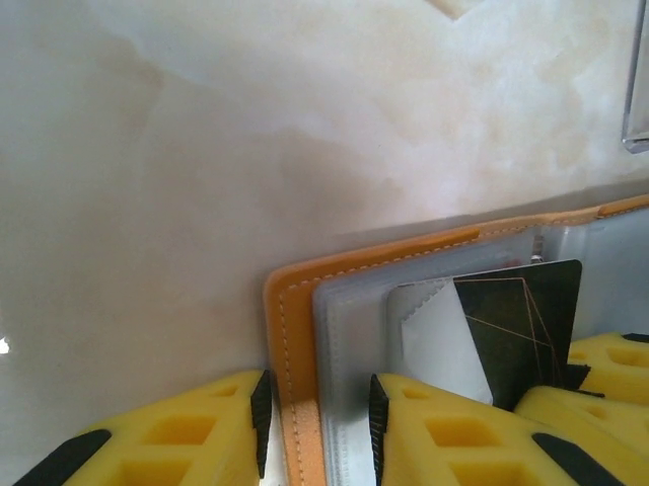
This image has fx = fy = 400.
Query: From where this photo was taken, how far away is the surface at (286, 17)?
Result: Its depth is about 7.4 cm.
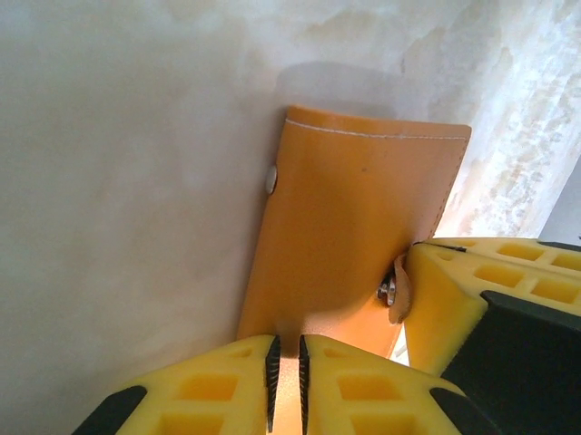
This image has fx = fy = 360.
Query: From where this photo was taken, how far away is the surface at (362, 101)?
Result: Its depth is about 9.2 cm.
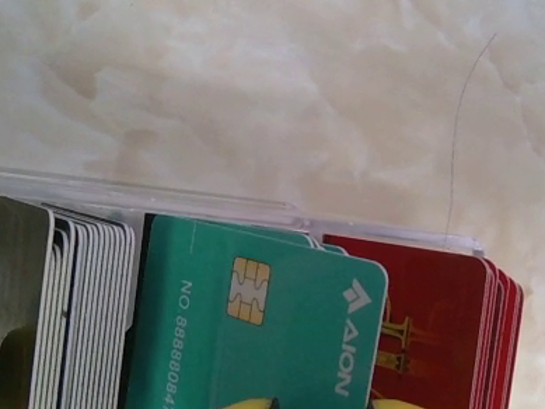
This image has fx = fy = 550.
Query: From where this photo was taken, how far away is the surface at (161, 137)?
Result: Its depth is about 15.4 cm.
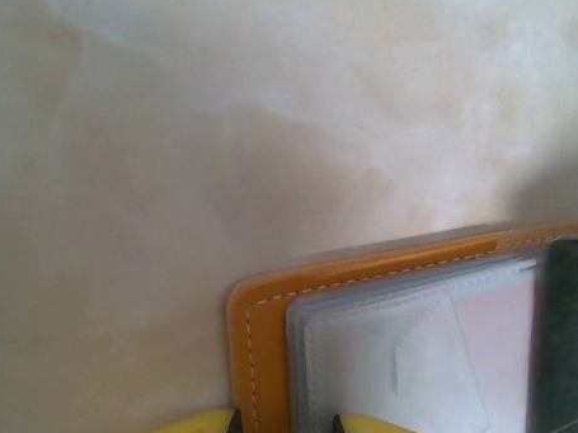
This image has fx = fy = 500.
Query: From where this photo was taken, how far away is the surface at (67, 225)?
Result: Its depth is about 7.4 cm.
